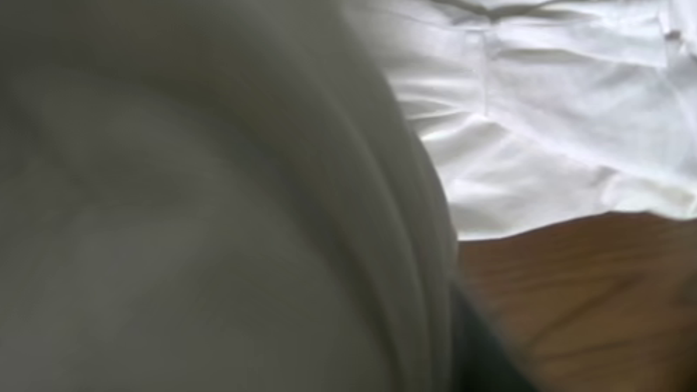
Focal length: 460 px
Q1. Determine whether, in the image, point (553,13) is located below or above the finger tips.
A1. above

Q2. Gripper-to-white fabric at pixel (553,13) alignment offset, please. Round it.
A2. right by 6 centimeters / up by 3 centimeters

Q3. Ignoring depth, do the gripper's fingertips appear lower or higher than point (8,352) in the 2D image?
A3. higher

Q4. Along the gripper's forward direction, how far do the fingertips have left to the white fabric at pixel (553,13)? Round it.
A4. around 14 centimeters

